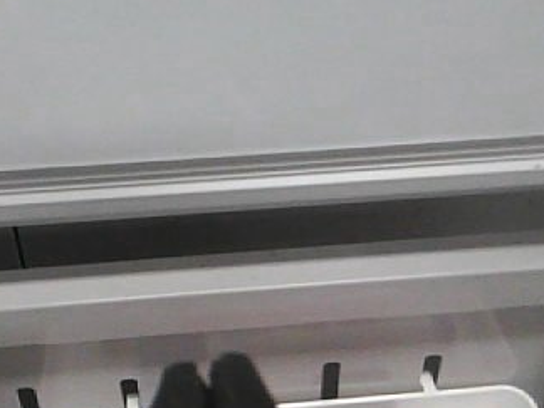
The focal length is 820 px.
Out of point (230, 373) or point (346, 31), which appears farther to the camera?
point (346, 31)

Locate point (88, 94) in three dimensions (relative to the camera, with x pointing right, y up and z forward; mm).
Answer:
(-53, 32, 235)

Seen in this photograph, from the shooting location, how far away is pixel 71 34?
0.22 m

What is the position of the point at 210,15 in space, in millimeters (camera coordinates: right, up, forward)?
(-17, 52, 227)

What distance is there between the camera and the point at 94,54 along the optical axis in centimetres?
22.8

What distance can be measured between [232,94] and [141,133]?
1.18 inches

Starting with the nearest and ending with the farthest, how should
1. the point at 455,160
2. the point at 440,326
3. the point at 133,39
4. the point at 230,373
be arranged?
the point at 230,373 < the point at 133,39 < the point at 455,160 < the point at 440,326

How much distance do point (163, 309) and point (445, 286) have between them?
10.2 cm

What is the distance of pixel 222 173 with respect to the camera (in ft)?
0.86

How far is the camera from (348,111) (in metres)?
0.25

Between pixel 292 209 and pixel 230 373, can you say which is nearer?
pixel 230 373

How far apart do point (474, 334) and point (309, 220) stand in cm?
9.2

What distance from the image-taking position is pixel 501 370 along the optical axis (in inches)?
13.92

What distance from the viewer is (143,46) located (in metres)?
0.23

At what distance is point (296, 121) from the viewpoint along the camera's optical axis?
0.833 feet

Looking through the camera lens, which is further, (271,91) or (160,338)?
(160,338)

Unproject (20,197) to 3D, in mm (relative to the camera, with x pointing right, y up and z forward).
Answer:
(-78, 2, 251)

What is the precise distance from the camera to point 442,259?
0.30 meters

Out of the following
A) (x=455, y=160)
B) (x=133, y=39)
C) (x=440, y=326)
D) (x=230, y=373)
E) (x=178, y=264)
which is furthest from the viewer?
(x=440, y=326)

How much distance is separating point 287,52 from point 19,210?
9.6 cm

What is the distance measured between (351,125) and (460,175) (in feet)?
0.13

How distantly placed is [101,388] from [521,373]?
0.17m

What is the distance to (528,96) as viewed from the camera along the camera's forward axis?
0.863 ft
